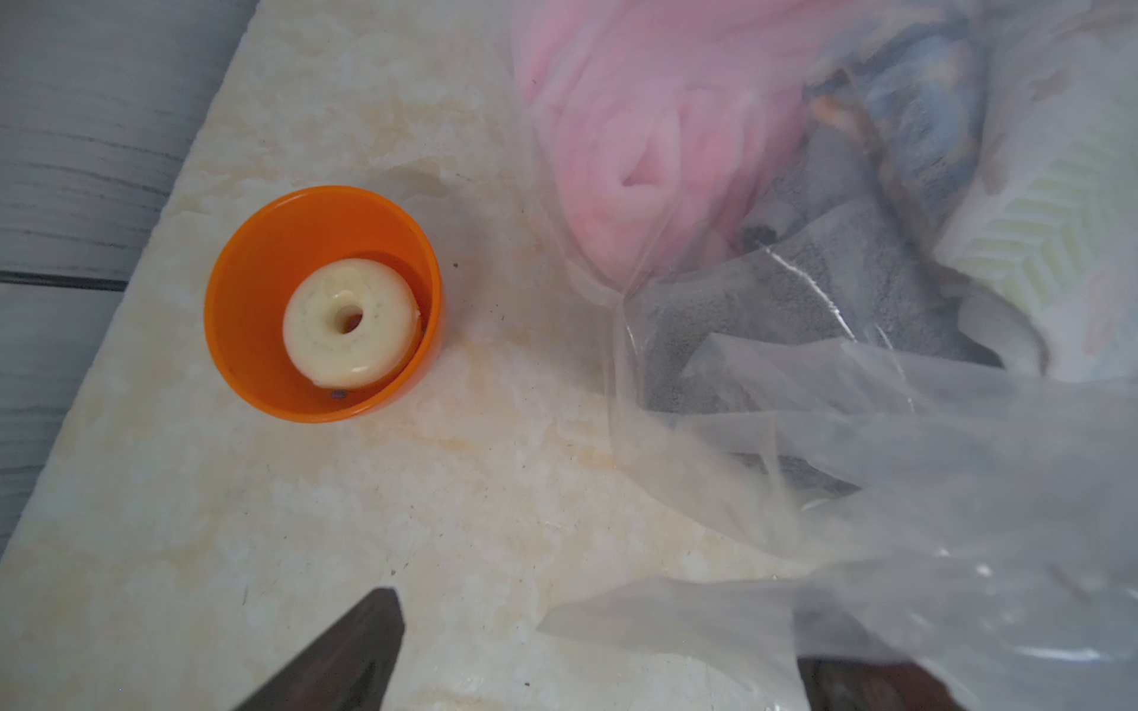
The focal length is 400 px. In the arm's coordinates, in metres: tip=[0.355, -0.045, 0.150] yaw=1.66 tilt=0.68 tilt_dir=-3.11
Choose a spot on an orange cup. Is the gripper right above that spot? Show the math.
Orange cup: pixel (259, 345)
Where the gripper would land: (567, 515)
Gap right in the picture ~ -0.159 m
Gap up in the picture ~ 0.084 m
Picture right, in the arm's axes = (cos(yaw), sin(yaw)) = (cos(1.66), sin(1.66)) = (-0.089, 0.996)
Picture up, in the arm's axes = (-sin(yaw), cos(yaw)) = (-0.996, -0.089)
Move = gap right * picture right + gap up * picture up = -0.159 * (-0.089, 0.996) + 0.084 * (-0.996, -0.089) = (-0.070, -0.166) m
Goal = tip + move = (0.355, -0.045) + (-0.070, -0.166) = (0.285, -0.211) m
Distance to move = sqrt((-0.070)**2 + (-0.166)**2) = 0.180 m
Lined up (within 0.02 m)? 0.180 >= 0.02, so no
